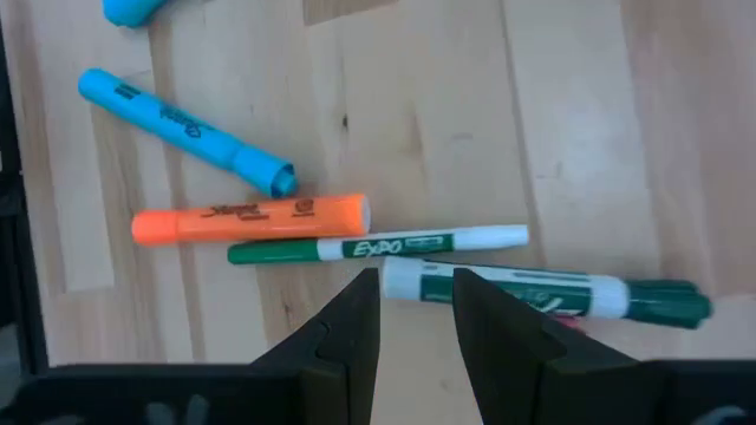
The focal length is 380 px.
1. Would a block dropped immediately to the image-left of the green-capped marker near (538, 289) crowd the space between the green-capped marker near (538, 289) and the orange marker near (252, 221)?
Yes
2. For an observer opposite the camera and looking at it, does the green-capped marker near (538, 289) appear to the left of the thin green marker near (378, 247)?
Yes
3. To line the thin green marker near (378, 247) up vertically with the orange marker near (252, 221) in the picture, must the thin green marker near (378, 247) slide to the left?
Yes
